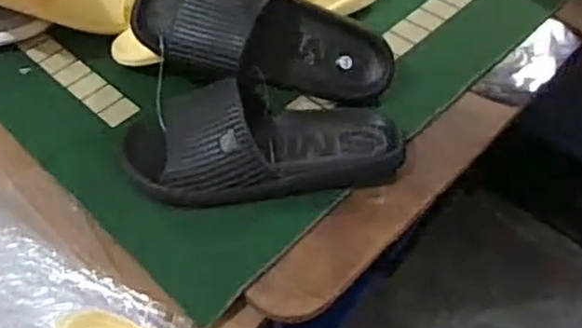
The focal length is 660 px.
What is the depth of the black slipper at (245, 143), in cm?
65.6
